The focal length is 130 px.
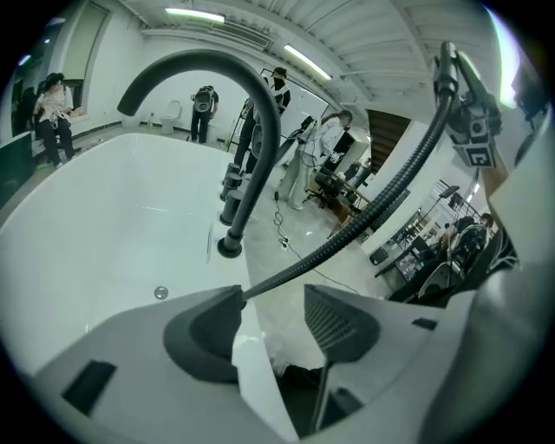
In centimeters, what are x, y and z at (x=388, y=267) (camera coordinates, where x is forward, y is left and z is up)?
(137.1, -152.1, -61.5)

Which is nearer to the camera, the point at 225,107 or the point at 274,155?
the point at 274,155

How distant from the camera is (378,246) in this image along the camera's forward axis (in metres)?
1.761

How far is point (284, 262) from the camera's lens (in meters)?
1.041

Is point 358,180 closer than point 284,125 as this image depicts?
No

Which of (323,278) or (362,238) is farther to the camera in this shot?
(362,238)

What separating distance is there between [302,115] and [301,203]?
1.407 metres

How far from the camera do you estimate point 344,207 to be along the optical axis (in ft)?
7.926

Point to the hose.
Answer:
[364,226]

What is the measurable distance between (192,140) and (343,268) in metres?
3.577

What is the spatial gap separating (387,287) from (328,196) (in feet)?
6.689

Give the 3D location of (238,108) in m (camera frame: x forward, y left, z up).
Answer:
(2.580, 0.909, 2.817)

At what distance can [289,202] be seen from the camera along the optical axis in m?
1.890

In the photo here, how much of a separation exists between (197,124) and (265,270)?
2.993 m

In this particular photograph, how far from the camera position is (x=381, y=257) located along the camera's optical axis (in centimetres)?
173.7

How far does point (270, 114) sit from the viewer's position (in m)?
0.117

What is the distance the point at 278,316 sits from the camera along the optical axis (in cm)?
71.6

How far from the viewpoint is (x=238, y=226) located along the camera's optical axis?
213 mm
